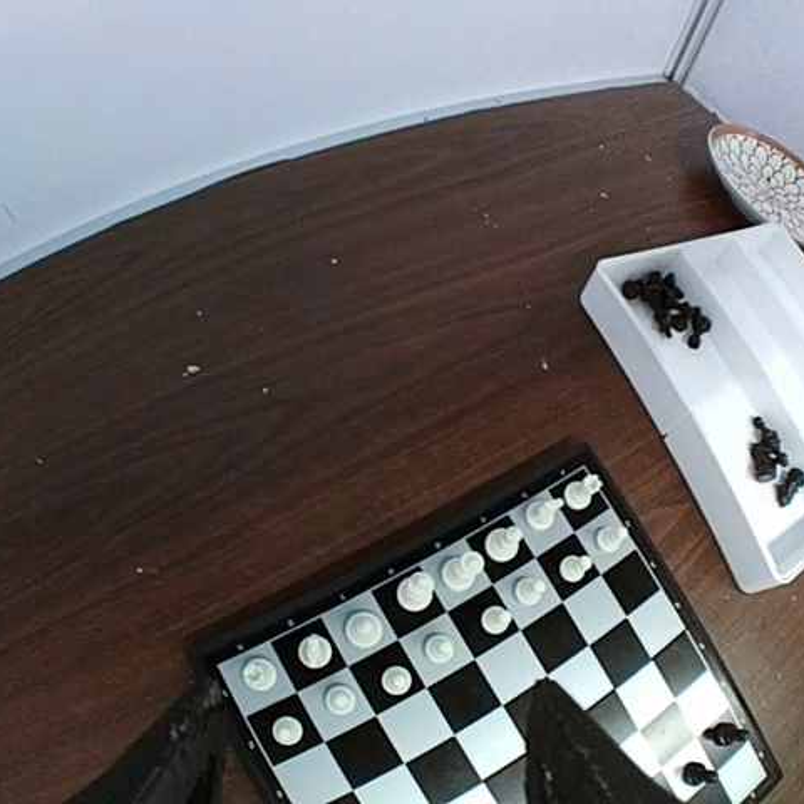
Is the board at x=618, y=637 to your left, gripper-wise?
no

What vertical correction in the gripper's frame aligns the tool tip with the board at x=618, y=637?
It's 15.7 cm down in the gripper's frame.

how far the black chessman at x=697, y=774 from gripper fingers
Distance is 30.6 cm.

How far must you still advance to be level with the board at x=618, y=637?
Approximately 15.8 cm.

